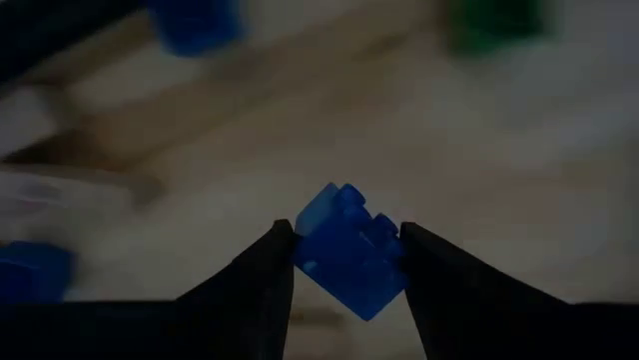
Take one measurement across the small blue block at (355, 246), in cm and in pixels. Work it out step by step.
Real span ≈ 2.8 cm
Endpoints: (320, 285), (384, 215)
Span in pixels = √((384 − 320)² + (285 − 215)²) = 95 px
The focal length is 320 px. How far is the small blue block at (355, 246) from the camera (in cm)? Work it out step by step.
Depth = focal length × real span ÷ span in pixels = 320 × 2.8 ÷ 95 = 9.4 cm
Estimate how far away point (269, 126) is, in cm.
17.0
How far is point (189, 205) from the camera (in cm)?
18.2
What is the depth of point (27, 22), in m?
0.145
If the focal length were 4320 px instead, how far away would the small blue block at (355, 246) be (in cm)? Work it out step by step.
Depth = focal length × real span ÷ span in pixels = 4320 × 2.8 ÷ 95 = 127.3 cm
